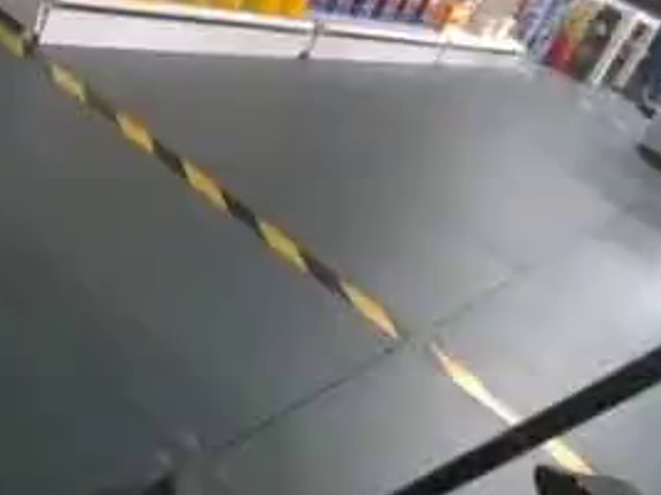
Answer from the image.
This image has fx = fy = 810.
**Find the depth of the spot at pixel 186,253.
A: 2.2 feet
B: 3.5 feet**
B

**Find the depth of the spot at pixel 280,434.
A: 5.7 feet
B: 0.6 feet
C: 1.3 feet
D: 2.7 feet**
D

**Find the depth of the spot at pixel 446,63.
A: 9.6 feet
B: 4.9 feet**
A

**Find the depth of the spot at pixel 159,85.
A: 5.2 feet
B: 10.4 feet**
A

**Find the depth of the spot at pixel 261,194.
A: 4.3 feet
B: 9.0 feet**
A

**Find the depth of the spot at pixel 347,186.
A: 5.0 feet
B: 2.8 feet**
A

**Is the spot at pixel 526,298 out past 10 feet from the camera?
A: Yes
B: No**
B

